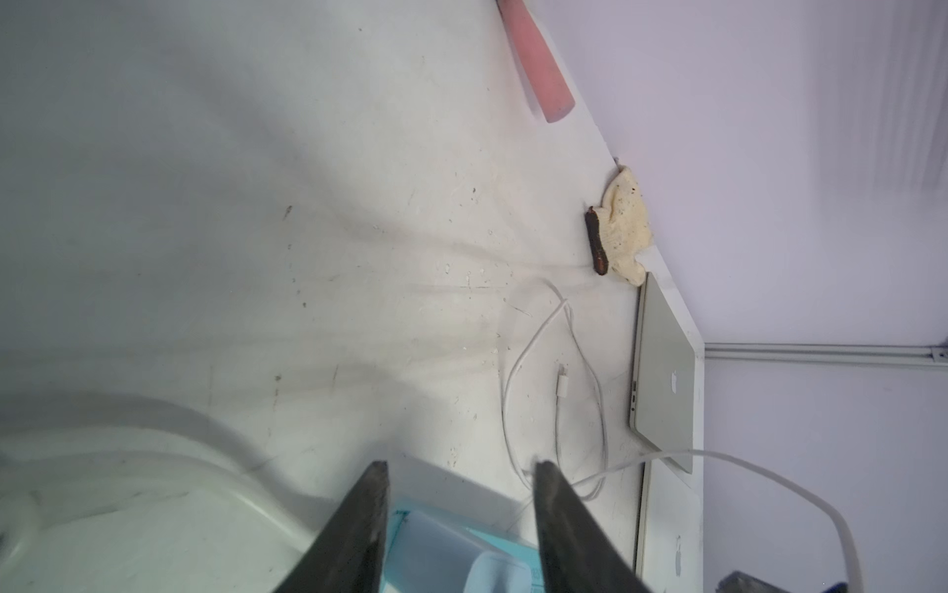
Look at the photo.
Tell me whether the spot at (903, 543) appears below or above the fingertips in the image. below
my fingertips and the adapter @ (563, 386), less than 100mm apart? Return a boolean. false
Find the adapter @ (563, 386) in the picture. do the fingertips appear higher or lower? lower
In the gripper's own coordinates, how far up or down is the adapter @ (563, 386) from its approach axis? 119mm down
